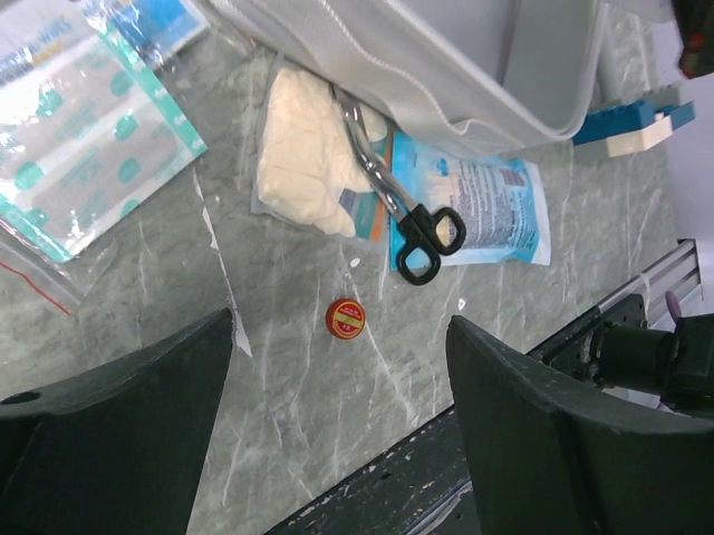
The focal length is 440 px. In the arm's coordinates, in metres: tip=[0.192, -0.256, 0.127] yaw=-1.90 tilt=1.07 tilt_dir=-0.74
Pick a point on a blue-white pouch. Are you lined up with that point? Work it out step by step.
Blue-white pouch: at (497, 195)
Where the gripper would land, going straight down: (225, 309)
Offset right in the picture ≈ 0.207 m
Offset up in the picture ≈ 0.089 m
Picture right, in the arm's axes = (cos(yaw), sin(yaw)) = (cos(-1.90), sin(-1.90)) = (-0.323, -0.946)
Picture up, in the arm's axes = (-sin(yaw), cos(yaw)) = (0.946, -0.323)
Move = offset right × picture right + offset up × picture up = 0.207 × (-0.323, -0.946) + 0.089 × (0.946, -0.323) = (0.017, -0.225) m
New position = tip + move = (0.192, -0.256) + (0.017, -0.225) = (0.209, -0.481) m
Distance to move = √(0.017² + (-0.225)²) = 0.226 m
Lined up (within 0.02 m)? 0.226 ≥ 0.02, so no
